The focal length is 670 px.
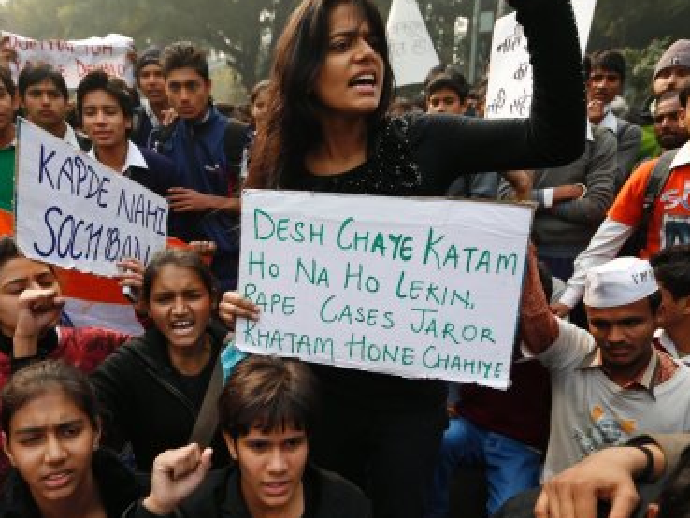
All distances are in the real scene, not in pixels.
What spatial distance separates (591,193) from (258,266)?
2.80 m

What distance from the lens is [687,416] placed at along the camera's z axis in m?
2.54

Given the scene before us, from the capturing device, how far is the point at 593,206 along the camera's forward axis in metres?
4.10

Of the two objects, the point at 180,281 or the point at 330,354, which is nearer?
the point at 330,354

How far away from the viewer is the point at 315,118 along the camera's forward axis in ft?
6.56

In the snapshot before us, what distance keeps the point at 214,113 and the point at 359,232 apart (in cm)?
267

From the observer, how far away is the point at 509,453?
126 inches

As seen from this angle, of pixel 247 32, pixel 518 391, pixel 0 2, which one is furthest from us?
pixel 0 2

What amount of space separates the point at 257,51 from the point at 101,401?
2653 centimetres

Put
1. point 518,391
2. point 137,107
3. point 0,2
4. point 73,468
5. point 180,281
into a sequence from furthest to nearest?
point 0,2, point 137,107, point 518,391, point 180,281, point 73,468

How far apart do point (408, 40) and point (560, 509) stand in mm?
8518

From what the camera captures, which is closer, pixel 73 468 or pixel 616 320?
pixel 73 468

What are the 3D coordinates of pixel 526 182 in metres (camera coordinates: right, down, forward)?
(0.64, -0.27, 2.43)

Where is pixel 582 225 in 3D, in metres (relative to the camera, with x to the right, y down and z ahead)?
(1.44, -0.20, 4.20)

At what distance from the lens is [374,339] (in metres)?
2.00

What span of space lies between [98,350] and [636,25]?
23.6m

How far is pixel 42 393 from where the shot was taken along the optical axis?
1931 mm

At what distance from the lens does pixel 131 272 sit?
284 centimetres

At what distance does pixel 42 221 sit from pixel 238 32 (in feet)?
84.5

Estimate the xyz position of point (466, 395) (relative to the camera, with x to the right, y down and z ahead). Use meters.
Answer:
(0.62, 0.71, 3.49)

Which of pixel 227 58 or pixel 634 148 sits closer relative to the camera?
pixel 634 148

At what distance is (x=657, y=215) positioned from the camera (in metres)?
3.48

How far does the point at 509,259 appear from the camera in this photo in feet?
6.29
